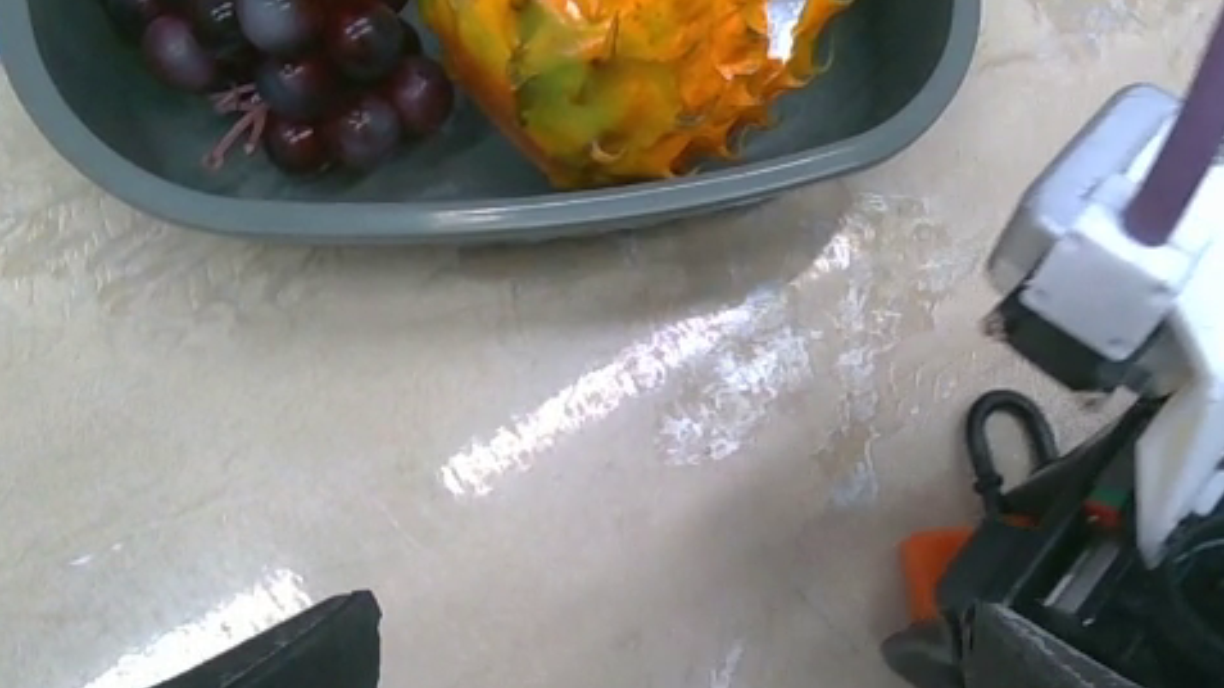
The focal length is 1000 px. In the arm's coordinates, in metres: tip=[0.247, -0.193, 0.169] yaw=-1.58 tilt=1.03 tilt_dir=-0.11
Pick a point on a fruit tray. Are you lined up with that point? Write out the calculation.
Fruit tray: at (901, 47)
Going straight down, the gripper lands at: (606, 624)
Offset right in the picture ~ 0.085 m
Offset up in the picture ~ 0.174 m
Picture right, in the arm's axes = (cos(yaw), sin(yaw)) = (cos(-1.58), sin(-1.58)) = (-0.009, -1.000)
Picture up, in the arm's axes = (-sin(yaw), cos(yaw)) = (1.000, -0.009)
Move = offset right * picture right + offset up * picture up = 0.085 * (-0.009, -1.000) + 0.174 * (1.000, -0.009) = (0.173, -0.087) m
New position = tip + move = (0.247, -0.193) + (0.173, -0.087) = (0.420, -0.280) m
Distance to move = sqrt(0.173**2 + (-0.087)**2) = 0.194 m
Lined up (within 0.02 m)? 0.194 >= 0.02, so no
